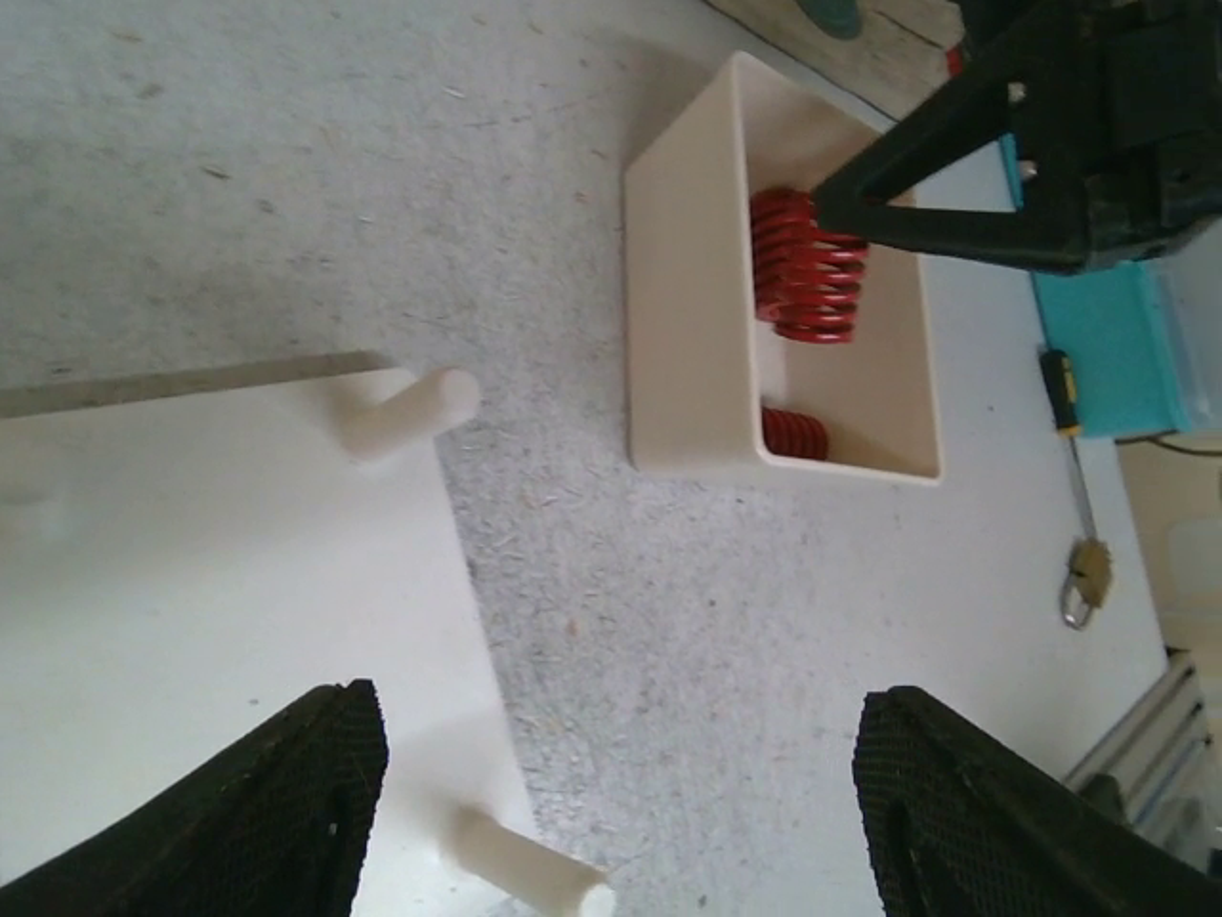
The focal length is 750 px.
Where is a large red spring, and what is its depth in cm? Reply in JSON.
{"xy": [808, 266], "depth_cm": 32.0}
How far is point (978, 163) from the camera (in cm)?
52.6
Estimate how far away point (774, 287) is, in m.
0.327
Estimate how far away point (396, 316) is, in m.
0.242
